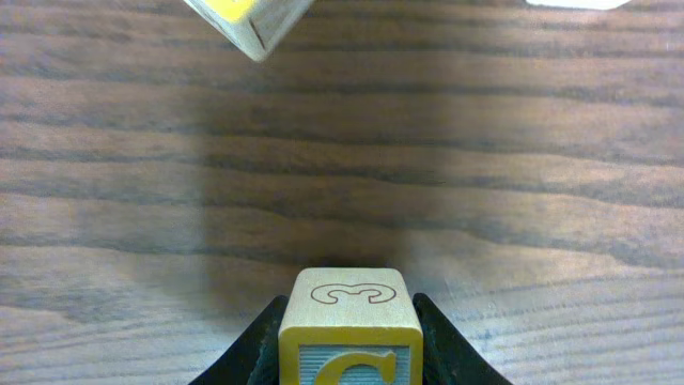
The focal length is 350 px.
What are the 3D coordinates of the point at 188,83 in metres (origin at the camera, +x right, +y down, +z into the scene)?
(-0.043, -0.030, 0.096)

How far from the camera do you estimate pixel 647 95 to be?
0.357 feet

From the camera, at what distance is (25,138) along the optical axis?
94 mm

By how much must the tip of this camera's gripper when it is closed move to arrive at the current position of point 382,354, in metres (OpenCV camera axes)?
(0.009, 0.000, -0.023)

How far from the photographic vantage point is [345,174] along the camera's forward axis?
103mm

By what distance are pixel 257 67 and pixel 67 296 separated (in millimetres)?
86

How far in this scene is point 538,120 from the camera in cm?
10.7

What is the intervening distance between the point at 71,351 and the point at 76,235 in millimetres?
35

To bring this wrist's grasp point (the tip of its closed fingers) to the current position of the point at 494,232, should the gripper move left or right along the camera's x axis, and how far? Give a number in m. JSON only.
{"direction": "right", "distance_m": 0.048}

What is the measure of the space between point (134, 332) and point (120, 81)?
7.3 centimetres

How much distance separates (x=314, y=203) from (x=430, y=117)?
1.69 inches

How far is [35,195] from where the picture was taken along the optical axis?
9.6 cm

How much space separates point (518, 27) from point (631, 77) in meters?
0.040

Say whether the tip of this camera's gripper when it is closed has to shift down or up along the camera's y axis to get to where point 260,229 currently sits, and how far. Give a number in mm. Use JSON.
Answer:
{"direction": "up", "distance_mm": 23}

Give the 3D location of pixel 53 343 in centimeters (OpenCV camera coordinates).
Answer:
(-8.5, 4.4, 10.1)

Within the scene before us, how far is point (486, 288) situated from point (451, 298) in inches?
0.47

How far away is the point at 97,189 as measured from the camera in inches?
3.83

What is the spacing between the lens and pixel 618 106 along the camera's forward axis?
0.108 metres

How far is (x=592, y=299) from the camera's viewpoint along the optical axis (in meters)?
0.115

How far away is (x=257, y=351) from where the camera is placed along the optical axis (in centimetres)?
6.5

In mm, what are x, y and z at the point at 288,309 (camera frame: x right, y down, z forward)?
(-13, 26, 79)

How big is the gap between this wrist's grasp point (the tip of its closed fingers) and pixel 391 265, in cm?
2.3
